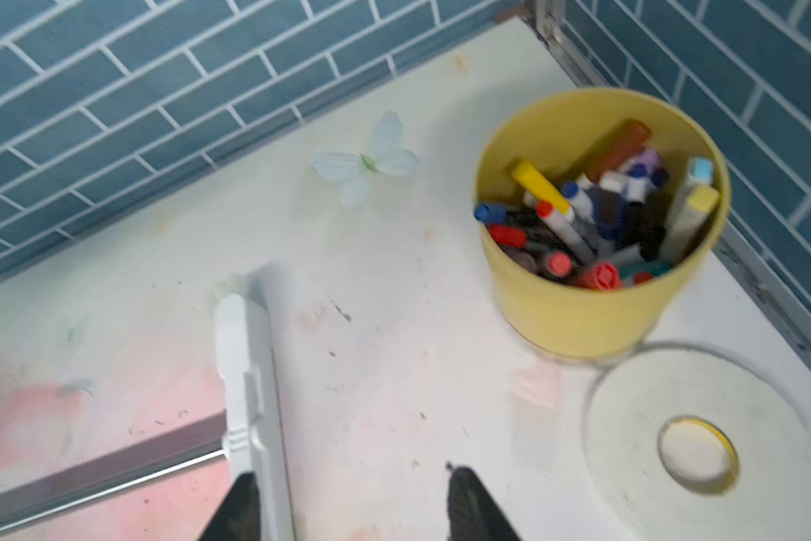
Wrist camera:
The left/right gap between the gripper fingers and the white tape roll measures 9 in to the right.
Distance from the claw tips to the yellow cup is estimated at 7 in.
